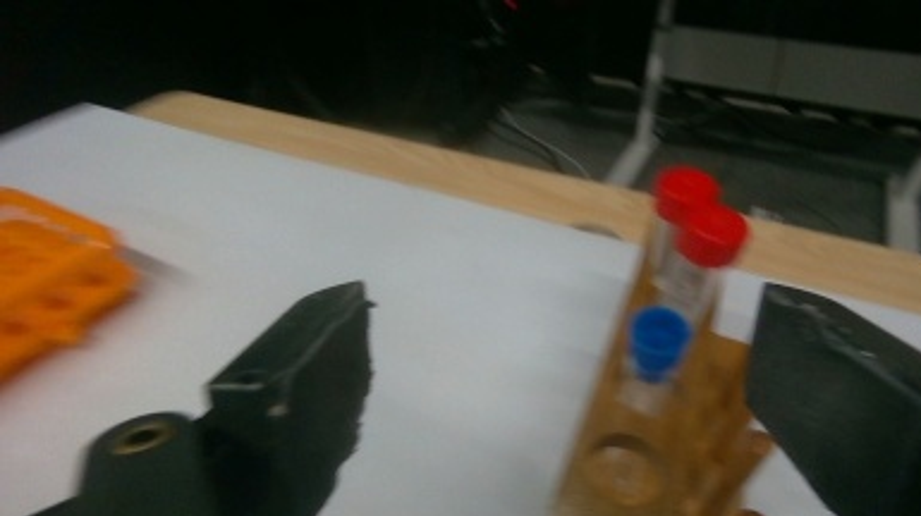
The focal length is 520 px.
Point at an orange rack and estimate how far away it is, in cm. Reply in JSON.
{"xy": [68, 280], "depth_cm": 29.1}
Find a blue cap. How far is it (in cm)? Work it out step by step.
Pixel: (661, 328)
Opposite edges: (660, 306), (660, 381)
Size in the image = 381 - 306 = 75 px
Actual size ≈ 2.2 cm
Distance from the camera = focal length * actual size / size in the image = 520 * 2.2 / 75 = 15.3 cm
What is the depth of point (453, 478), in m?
0.24
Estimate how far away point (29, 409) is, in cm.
27.0
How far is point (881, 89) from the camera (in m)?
1.36
